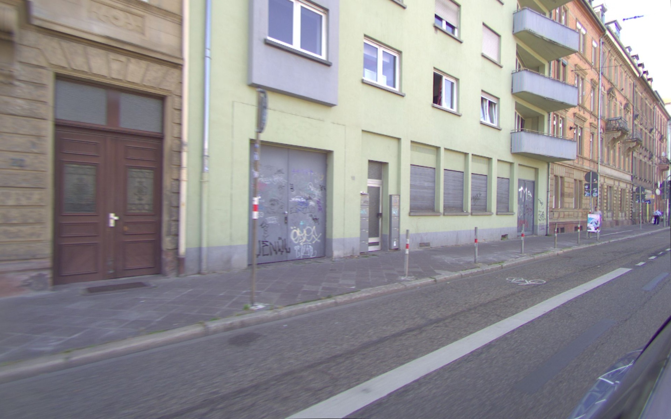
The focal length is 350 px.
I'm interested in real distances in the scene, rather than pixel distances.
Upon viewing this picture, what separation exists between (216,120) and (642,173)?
4542 cm

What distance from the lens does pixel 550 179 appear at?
769 inches

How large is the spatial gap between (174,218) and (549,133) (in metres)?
17.2

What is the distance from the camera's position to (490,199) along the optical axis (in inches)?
601

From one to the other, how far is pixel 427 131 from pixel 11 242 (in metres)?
11.0

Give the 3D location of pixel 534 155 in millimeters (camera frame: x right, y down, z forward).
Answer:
(10401, -2481, 17709)

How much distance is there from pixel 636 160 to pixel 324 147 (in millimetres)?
39914

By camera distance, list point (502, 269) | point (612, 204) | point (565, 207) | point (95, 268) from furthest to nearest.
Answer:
point (612, 204), point (565, 207), point (502, 269), point (95, 268)

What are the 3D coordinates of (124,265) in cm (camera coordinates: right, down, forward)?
(-385, 108, 647)

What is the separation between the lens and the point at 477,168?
14558 mm

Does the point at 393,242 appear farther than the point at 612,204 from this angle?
No

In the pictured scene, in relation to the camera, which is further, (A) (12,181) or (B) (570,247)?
(B) (570,247)

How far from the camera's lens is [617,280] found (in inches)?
289

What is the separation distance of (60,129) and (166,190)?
1881 mm

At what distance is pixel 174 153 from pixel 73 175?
166 centimetres

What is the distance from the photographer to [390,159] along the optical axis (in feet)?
35.9

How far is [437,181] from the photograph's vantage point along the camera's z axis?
41.6 feet

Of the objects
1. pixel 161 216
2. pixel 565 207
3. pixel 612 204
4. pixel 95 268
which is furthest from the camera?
pixel 612 204

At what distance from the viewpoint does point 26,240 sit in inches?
210

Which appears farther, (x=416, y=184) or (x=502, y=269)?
(x=416, y=184)

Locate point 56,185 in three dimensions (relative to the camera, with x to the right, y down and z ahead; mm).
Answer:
(-4594, -319, 5810)

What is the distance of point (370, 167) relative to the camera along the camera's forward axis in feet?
35.2

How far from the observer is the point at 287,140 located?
8335 millimetres
